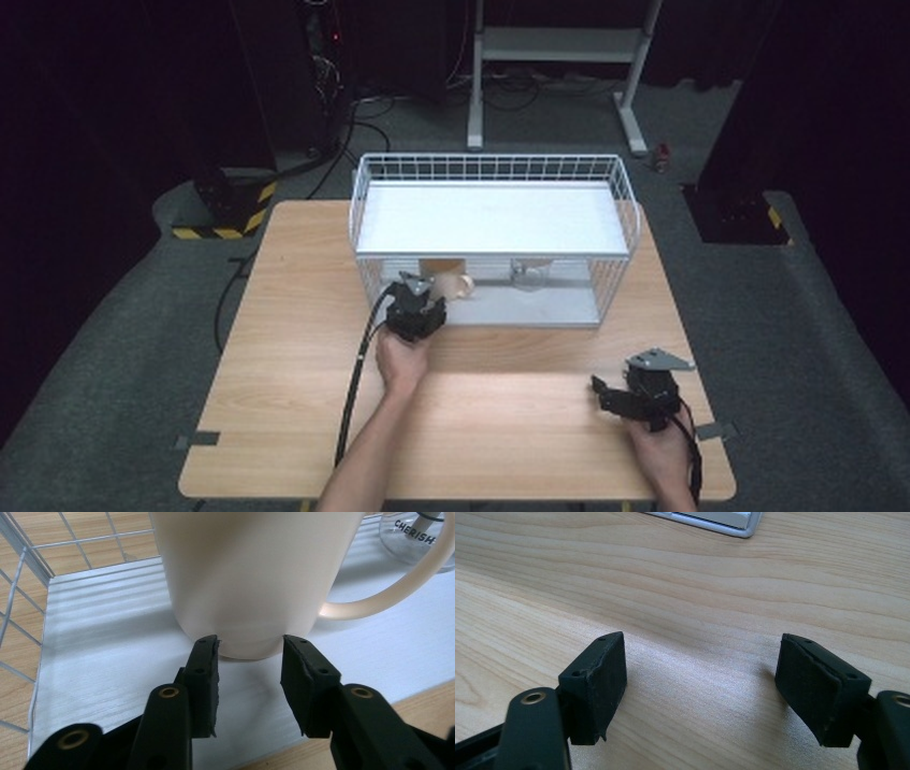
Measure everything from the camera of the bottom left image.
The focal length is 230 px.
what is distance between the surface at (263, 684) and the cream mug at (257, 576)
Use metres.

0.059

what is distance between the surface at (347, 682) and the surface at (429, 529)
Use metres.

0.118

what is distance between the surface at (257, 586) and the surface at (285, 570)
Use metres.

0.011

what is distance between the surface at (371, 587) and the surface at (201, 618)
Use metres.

0.131

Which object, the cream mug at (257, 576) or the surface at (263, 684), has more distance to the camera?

surface at (263, 684)

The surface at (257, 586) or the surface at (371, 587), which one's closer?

surface at (257, 586)

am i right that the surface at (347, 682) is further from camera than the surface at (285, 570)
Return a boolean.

true

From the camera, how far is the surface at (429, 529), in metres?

0.149

